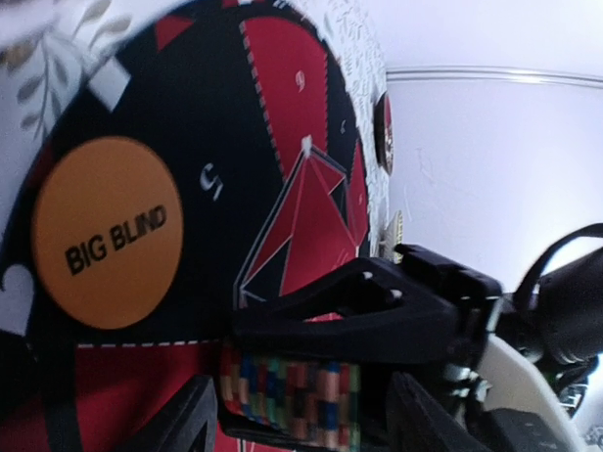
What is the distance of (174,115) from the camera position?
97mm

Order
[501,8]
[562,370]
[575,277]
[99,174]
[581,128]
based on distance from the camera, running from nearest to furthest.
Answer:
[99,174]
[575,277]
[562,370]
[501,8]
[581,128]

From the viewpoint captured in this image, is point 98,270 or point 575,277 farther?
point 575,277

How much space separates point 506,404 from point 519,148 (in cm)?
82.2

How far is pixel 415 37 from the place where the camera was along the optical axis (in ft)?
2.047

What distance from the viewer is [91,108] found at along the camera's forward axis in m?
0.068

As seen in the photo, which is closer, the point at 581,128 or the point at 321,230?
the point at 321,230

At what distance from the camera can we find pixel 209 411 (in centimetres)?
9.1

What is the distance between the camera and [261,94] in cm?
15.3

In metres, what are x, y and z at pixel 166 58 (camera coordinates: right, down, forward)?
(-0.043, -0.053, 0.090)

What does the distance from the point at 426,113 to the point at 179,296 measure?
2.770 ft

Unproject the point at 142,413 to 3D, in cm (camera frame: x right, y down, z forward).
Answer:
(-4.8, 5.7, 8.3)

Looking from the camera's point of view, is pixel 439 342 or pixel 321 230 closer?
pixel 439 342

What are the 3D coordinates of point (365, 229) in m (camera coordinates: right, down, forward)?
(0.087, 0.005, 0.446)

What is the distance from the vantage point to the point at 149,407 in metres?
0.086

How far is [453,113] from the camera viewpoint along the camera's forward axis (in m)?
0.770

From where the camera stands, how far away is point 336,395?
0.320 ft

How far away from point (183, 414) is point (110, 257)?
0.141 feet

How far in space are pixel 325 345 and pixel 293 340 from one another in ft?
0.035

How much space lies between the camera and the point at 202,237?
0.377 ft

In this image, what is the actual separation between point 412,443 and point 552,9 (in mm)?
722

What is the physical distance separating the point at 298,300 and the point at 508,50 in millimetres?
811

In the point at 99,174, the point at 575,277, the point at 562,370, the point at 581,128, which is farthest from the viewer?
the point at 581,128
